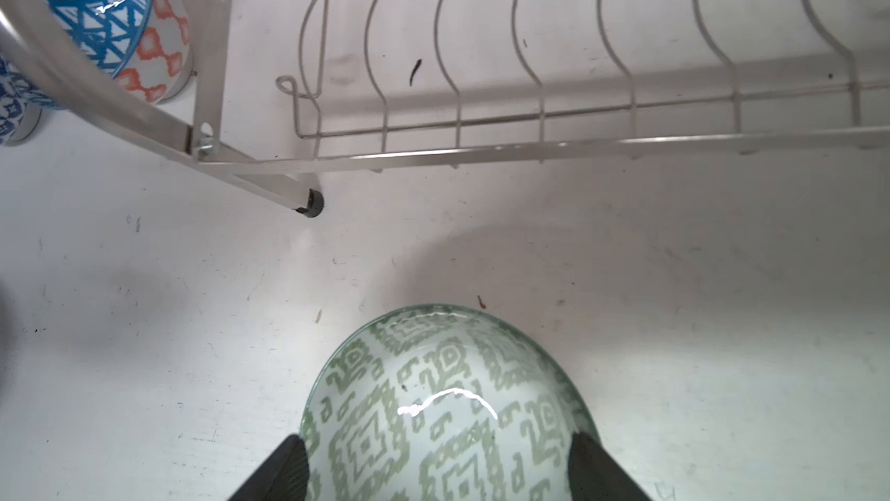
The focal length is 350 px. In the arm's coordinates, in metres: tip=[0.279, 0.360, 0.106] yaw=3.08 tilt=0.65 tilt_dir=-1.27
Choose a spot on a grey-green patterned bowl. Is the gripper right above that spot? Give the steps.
Grey-green patterned bowl: at (446, 412)
Where the gripper would land: (475, 388)
Offset right in the image ≈ -0.014 m
Offset up in the image ≈ -0.011 m
Image right, in the arm's axes = (cos(yaw), sin(yaw)) = (cos(3.08), sin(3.08)) = (-0.998, 0.062)
Image up, in the arm's axes = (-sin(yaw), cos(yaw)) = (-0.062, -0.998)
Move = offset right × image right + offset up × image up = -0.014 × (-0.998, 0.062) + (-0.011) × (-0.062, -0.998) = (0.015, 0.010) m
New position = tip + move = (0.279, 0.360) + (0.015, 0.010) = (0.294, 0.370) m
Length of the move = √(0.015² + 0.010²) = 0.018 m
Lined up (within 0.02 m)? 0.018 < 0.02, so yes
